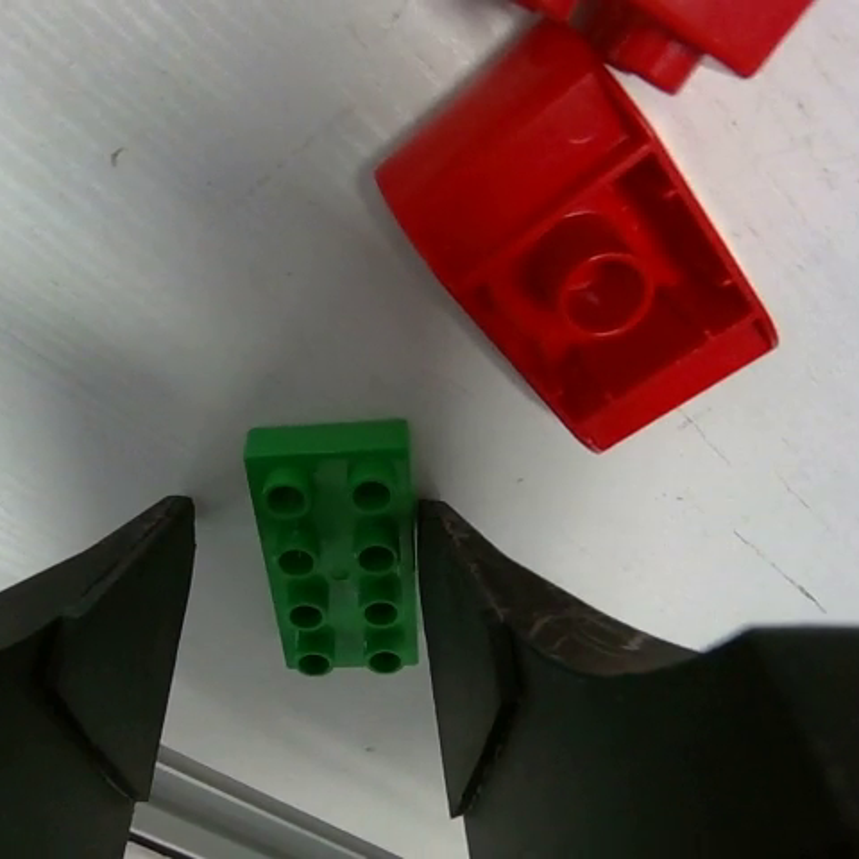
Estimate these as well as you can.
Q: Numbering them 1 and 2 from the left in this photo, which gets number 1, the green lego at column 331, row 548 or the red lego at column 573, row 323?
A: the green lego
Q: After a quarter turn clockwise of the image, which of the green lego at column 331, row 548 or the red lego at column 573, row 323 lies closer to the left edge?
A: the green lego
Q: If the arm must stay on the far side of the red lego at column 573, row 323 from the green lego at column 331, row 548, which side of the red lego at column 573, row 323 should it be on, left or right?
A: right
Q: Pushing a blind up over this picture from the bottom, which disappears first: the red lego at column 573, row 323 or the green lego at column 331, row 548?
A: the green lego
